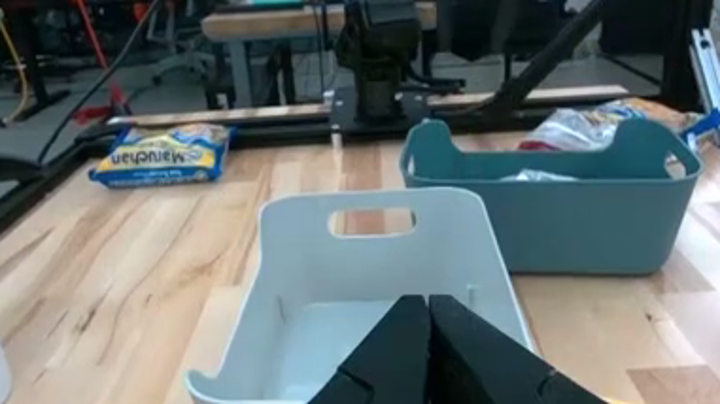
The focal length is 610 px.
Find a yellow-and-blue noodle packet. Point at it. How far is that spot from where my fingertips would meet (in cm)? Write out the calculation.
Where the fingertips would meet: at (423, 324), depth: about 11.0 cm
Yellow-and-blue noodle packet: at (157, 157), depth: about 65.3 cm
Ahead = object depth - fingertip depth = 65.3 - 11.0 = 54.3 cm
Right of the fingertips: about -23.3 cm
Down from the fingertips: about -8.3 cm
Distance = sqrt(ahead^2 + right^2 + down^2) = sqrt(54.3^2 + (-23.3)^2 + (-8.3)^2) = 59.7 cm
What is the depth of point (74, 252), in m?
0.533
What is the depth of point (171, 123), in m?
0.828
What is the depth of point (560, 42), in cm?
71.7
